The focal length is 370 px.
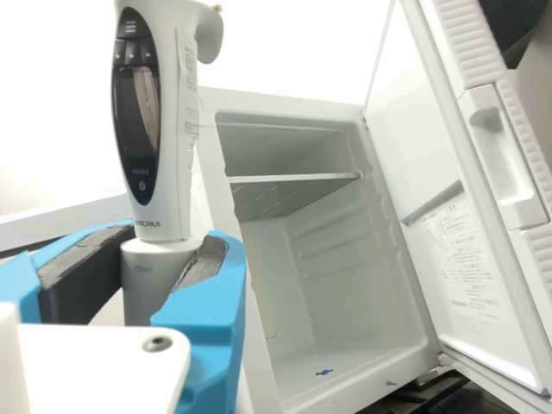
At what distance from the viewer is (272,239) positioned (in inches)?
30.48

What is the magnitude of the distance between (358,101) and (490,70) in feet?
1.151

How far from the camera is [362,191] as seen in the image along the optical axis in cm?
62.8

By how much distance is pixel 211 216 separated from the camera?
1.405 ft

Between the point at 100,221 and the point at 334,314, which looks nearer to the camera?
the point at 100,221

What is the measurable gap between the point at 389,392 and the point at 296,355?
0.225m

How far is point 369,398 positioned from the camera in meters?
0.473

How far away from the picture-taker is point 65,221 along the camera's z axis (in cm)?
46.4

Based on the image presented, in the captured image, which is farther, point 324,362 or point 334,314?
point 334,314

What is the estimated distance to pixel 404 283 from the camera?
0.579 m

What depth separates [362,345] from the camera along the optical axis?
635mm

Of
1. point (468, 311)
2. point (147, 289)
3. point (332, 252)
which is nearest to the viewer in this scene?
point (147, 289)

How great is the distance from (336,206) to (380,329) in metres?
0.218

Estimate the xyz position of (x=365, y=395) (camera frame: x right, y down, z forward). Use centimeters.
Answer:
(10.6, 23.4, 47.1)

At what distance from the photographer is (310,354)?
0.670 m

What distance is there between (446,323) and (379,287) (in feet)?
0.395

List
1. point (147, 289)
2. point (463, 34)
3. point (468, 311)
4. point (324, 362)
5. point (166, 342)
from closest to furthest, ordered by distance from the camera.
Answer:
point (166, 342)
point (147, 289)
point (463, 34)
point (468, 311)
point (324, 362)

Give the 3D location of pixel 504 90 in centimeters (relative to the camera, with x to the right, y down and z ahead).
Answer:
(18.8, -9.8, 31.7)

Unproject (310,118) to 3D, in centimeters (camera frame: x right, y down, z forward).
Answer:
(4.6, -13.1, 55.5)

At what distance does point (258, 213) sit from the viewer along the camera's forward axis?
69.4 centimetres

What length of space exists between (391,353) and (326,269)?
198 mm

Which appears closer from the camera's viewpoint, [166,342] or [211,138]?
[166,342]

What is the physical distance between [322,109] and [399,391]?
0.421 meters
